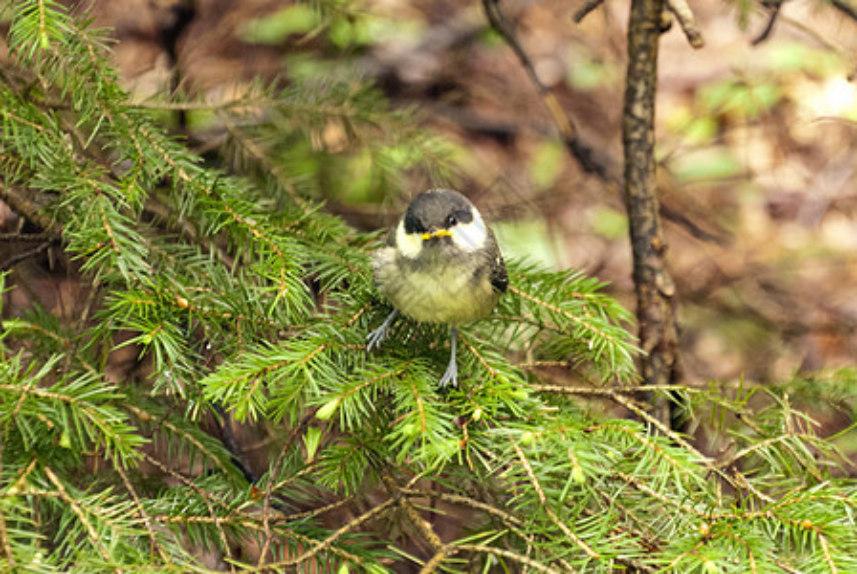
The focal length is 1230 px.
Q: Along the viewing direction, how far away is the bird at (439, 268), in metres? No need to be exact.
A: 0.44 m or so.
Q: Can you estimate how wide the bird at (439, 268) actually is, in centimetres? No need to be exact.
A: Around 5 cm across.
